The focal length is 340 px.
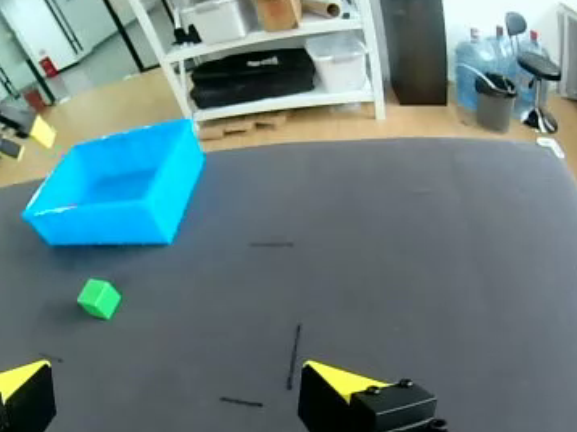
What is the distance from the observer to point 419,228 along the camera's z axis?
340mm

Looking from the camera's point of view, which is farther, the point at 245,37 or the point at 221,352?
the point at 245,37

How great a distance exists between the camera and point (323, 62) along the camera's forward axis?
1.640 meters

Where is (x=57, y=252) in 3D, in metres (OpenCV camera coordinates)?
(-0.329, 0.048, 0.408)

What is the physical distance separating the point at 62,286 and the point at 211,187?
23.9cm

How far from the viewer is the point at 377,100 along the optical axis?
1.750 meters

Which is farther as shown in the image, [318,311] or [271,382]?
[318,311]

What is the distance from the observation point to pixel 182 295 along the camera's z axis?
0.326 metres

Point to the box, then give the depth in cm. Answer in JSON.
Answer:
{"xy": [116, 186], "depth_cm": 48.9}

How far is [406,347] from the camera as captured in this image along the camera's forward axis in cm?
25.5

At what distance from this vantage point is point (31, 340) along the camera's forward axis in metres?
0.301

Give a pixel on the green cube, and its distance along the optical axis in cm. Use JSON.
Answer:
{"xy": [99, 299], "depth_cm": 30.2}

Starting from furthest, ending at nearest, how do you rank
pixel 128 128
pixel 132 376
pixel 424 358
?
pixel 128 128 > pixel 132 376 > pixel 424 358

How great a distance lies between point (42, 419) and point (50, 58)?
464.5cm

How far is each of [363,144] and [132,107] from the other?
107.35 inches

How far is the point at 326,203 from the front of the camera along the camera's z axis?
1.261 feet

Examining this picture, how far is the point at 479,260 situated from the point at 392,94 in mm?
1920

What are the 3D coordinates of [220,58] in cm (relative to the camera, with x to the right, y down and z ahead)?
(-36.8, -99.0, 195.4)

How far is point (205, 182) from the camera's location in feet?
1.478
